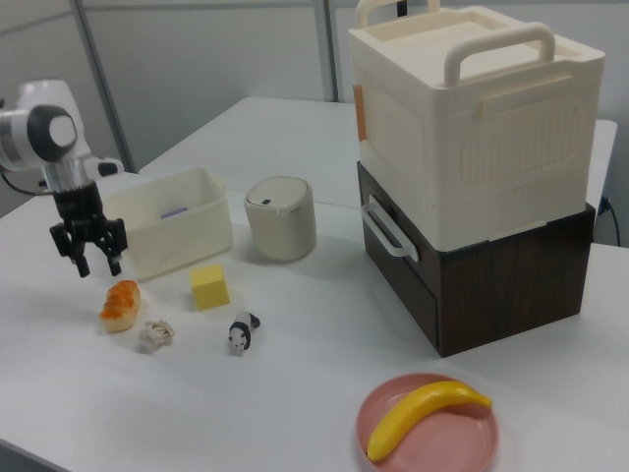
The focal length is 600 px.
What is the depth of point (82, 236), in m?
1.082
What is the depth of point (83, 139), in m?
1.031
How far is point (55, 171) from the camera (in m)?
1.007
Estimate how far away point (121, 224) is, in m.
1.073
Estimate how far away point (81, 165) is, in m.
1.020
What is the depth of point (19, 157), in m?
0.911
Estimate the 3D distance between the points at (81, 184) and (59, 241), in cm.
14.1
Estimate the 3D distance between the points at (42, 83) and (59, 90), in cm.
2.7
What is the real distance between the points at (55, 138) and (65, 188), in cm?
13.1
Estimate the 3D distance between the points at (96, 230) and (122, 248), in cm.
5.4
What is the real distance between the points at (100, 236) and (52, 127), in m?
0.232
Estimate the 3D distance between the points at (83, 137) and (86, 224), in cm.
15.5
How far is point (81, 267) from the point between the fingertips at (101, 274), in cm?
3.9
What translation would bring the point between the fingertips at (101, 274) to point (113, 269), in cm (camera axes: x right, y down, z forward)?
3.0, -1.1, -2.4
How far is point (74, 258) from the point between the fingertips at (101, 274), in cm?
5.8
